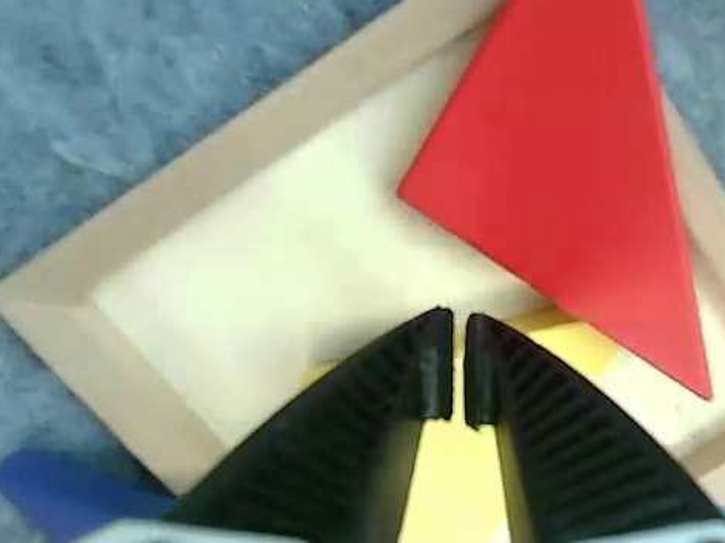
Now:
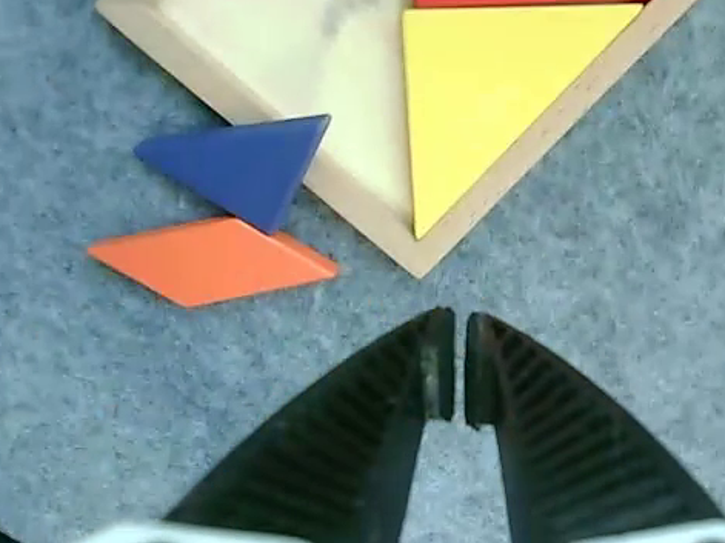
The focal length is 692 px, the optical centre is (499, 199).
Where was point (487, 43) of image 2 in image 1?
hidden
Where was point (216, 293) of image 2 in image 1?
out of view
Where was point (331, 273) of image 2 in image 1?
out of view
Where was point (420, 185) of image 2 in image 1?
out of view
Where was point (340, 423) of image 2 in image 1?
on the gripper
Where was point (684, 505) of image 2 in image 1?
on the gripper
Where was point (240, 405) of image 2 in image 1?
out of view
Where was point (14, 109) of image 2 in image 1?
out of view
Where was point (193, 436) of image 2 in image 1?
out of view
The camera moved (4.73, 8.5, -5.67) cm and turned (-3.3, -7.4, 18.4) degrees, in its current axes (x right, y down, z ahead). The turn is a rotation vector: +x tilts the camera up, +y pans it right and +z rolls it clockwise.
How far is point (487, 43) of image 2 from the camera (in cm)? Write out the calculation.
Match in image 1: hidden, so can't triangulate
Depth by eye ≈ 19.6 cm
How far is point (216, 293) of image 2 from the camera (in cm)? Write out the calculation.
Match in image 1: out of view, so can't triangulate
Depth by eye ≈ 21.4 cm
